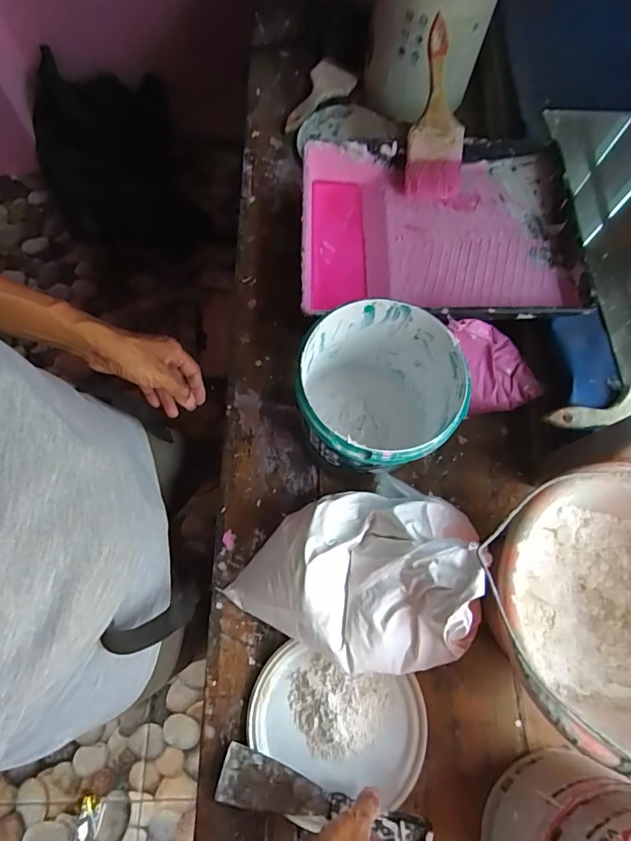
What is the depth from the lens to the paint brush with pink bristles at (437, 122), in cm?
62.3
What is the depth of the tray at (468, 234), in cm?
63.8
